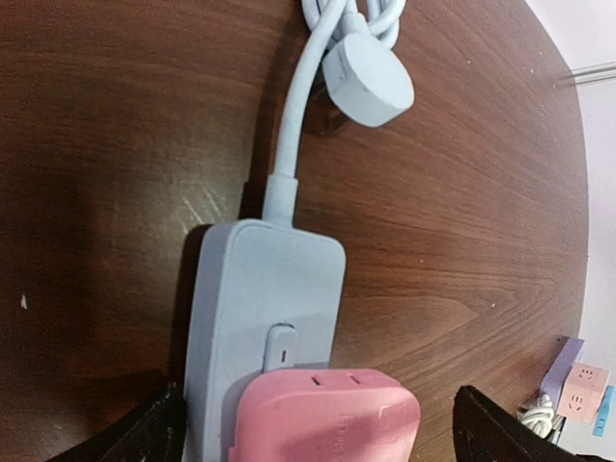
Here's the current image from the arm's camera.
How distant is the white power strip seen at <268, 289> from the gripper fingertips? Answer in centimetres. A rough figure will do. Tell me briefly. Close to 4 cm.
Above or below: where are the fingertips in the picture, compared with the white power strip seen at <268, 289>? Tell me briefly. In the picture, the fingertips are below the white power strip seen at <268, 289>.
